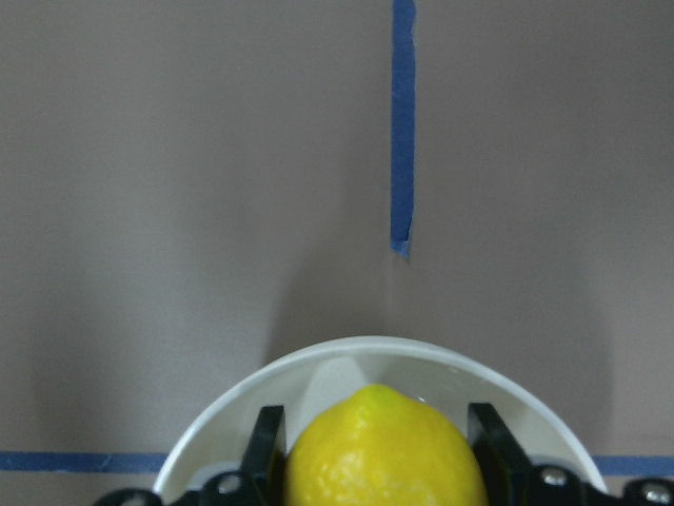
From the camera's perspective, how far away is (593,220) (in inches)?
8.21

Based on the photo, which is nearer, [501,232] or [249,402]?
[249,402]

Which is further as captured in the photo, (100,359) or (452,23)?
(100,359)

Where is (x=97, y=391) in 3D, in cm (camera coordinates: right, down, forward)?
(-11.3, 6.5, 22.8)

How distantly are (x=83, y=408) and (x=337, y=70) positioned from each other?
0.19 meters

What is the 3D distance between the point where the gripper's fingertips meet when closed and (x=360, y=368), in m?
0.04

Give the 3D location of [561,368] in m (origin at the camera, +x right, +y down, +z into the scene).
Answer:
(0.098, 0.051, 0.216)

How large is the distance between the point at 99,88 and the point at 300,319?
13.4 cm

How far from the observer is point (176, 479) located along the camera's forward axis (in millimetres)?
166

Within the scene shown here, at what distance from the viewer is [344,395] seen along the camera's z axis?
0.664 ft

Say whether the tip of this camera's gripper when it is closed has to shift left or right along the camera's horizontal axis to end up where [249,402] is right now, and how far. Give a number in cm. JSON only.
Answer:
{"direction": "left", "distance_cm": 4.7}

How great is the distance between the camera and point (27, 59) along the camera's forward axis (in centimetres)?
21.2

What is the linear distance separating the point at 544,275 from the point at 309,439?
0.428 feet

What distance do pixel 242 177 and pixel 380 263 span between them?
7.1cm

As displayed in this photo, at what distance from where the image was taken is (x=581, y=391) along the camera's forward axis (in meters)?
0.22

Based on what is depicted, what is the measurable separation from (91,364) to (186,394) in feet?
0.15

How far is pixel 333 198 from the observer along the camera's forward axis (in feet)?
0.70

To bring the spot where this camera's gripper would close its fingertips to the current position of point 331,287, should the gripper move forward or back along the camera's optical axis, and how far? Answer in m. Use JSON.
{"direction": "forward", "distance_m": 0.057}

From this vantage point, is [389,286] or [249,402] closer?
[249,402]

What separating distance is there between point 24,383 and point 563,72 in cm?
27.8

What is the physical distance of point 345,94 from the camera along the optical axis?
207 mm

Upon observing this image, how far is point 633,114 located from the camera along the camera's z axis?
7.98 inches

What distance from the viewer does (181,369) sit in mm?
225

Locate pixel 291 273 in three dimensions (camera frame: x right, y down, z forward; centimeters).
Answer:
(-2.1, 0.9, 21.7)

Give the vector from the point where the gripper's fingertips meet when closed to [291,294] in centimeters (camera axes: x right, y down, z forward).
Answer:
(-3.3, -3.9, 5.8)
